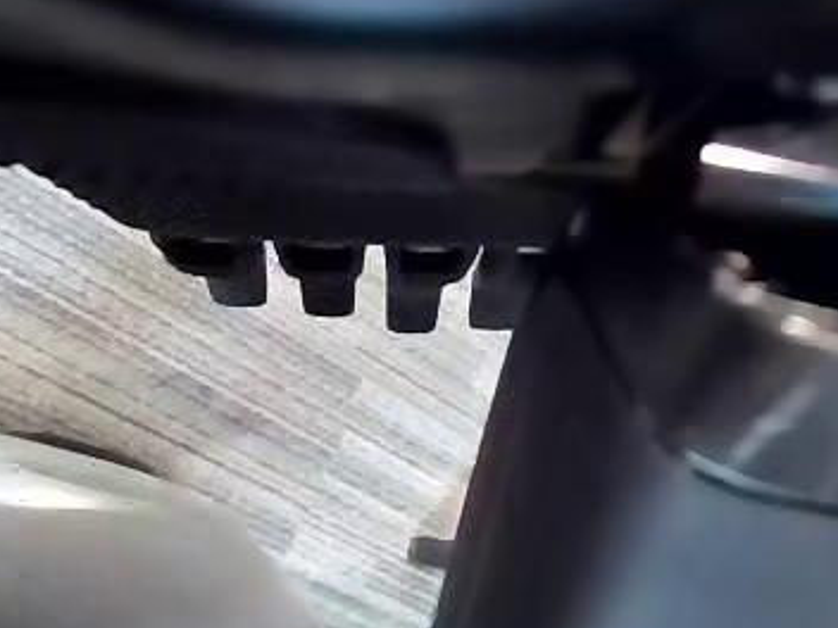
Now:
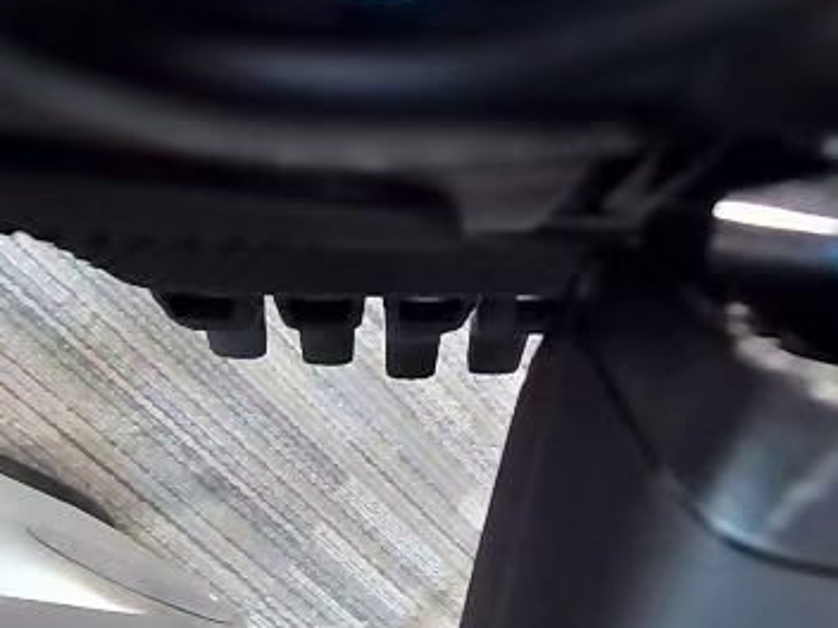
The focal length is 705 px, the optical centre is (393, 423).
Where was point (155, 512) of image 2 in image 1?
[191, 454]
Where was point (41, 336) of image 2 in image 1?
[44, 312]
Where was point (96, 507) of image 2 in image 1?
[137, 462]
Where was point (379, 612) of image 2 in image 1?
[416, 499]
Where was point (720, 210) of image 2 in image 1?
moved
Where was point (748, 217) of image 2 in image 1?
moved
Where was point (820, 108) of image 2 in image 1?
on the gripper
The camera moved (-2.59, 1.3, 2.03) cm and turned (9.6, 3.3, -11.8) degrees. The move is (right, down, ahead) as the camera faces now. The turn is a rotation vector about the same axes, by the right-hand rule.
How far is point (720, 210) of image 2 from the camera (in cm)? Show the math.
In image 1: it moved, so can't triangulate
Depth ≈ 5.0 cm
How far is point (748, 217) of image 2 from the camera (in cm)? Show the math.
In image 1: it moved, so can't triangulate
Depth ≈ 4.9 cm
